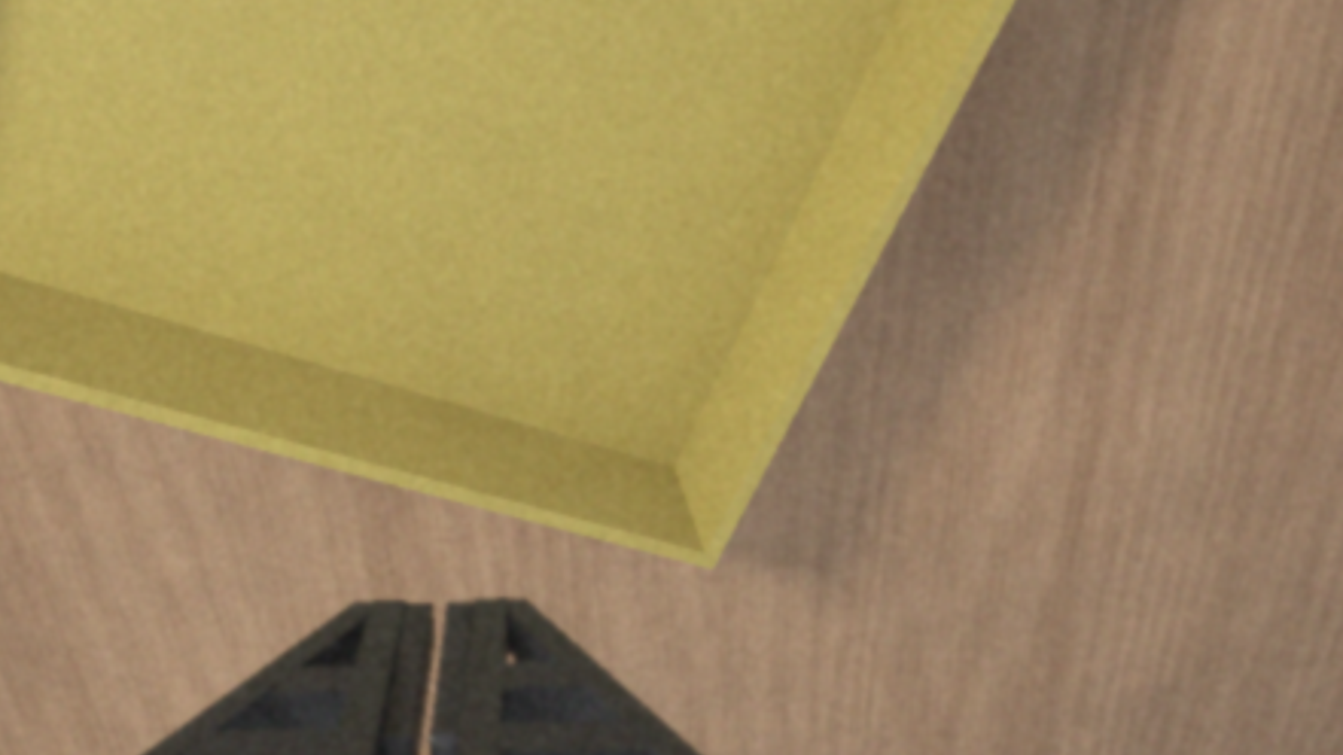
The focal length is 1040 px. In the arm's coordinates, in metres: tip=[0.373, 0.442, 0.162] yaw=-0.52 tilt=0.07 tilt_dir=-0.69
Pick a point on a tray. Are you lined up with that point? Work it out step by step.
Tray: at (403, 117)
Going straight down, the gripper lands at: (449, 175)
Error right in the picture: about -0.009 m
Error up in the picture: about 0.013 m
Picture right, in the arm's axes = (cos(yaw), sin(yaw)) = (cos(-0.52), sin(-0.52)) = (0.868, -0.497)
Picture up, in the arm's axes = (-sin(yaw), cos(yaw)) = (0.497, 0.868)
Move = error right * picture right + error up * picture up = -0.009 * (0.868, -0.497) + 0.013 * (0.497, 0.868) = (-0.001, 0.016) m
New position = tip + move = (0.373, 0.442) + (-0.001, 0.016) = (0.372, 0.458) m
Length of the move = sqrt((-0.001)^2 + 0.016^2) = 0.016 m
Lined up (within 0.02 m)? 0.016 < 0.02, so yes
